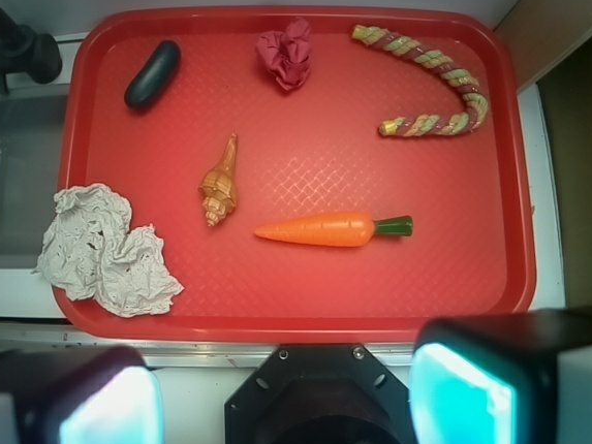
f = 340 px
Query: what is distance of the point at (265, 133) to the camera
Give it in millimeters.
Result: 306 mm.
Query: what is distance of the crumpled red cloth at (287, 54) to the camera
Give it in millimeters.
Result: 291 mm.
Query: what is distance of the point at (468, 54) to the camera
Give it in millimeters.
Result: 328 mm.
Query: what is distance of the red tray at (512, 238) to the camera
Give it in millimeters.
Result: 295 mm.
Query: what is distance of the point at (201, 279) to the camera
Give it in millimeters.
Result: 287 mm.
